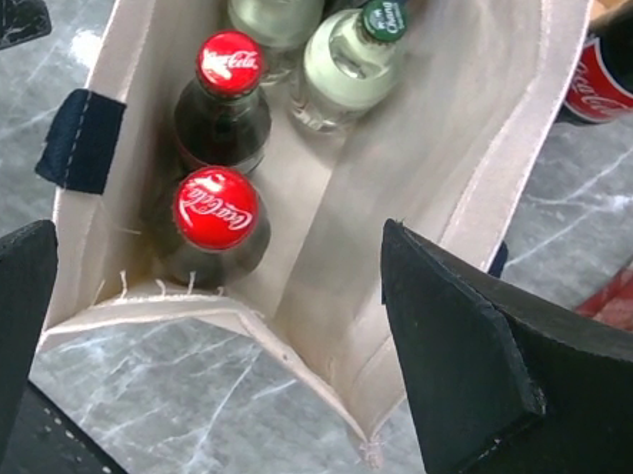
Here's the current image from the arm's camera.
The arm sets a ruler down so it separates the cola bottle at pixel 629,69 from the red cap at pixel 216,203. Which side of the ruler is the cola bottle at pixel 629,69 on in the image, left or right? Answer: Right.
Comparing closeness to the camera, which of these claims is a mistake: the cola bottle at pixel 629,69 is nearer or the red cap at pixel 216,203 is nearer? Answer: The cola bottle is nearer.
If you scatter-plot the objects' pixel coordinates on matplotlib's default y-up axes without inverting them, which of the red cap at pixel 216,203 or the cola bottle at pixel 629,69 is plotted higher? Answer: The red cap.
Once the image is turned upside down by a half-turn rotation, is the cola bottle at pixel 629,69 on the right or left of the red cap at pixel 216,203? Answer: Left.
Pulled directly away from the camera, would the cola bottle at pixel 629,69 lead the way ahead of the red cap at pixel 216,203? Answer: Yes.
